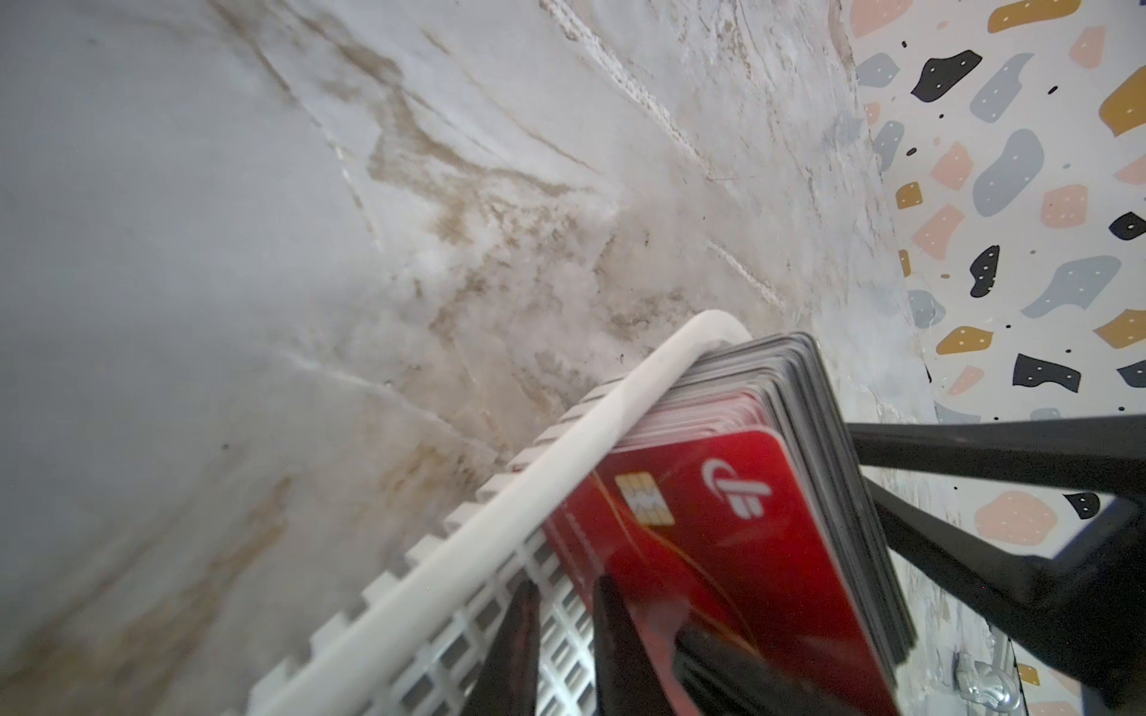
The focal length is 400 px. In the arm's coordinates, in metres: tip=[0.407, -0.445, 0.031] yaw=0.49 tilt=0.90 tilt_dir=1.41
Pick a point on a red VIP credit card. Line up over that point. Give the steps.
Red VIP credit card: at (726, 485)
Where the gripper would land: (554, 594)
Offset right in the picture ≈ -0.003 m
Offset up in the picture ≈ 0.026 m
Picture right, in the arm's axes = (cos(yaw), sin(yaw)) = (cos(0.49), sin(0.49)) = (0.882, 0.471)
Picture up, in the arm's axes = (-sin(yaw), cos(yaw)) = (-0.471, 0.882)
Move = offset right × picture right + offset up × picture up = -0.003 × (0.882, 0.471) + 0.026 × (-0.471, 0.882) = (-0.015, 0.022) m
Target = tip + move = (0.407, -0.445) + (-0.015, 0.022) = (0.392, -0.423) m
Distance to move = √((-0.015)² + 0.022²) = 0.027 m
Lined up before moving (within 0.02 m)? 0.027 ≥ 0.02, so no
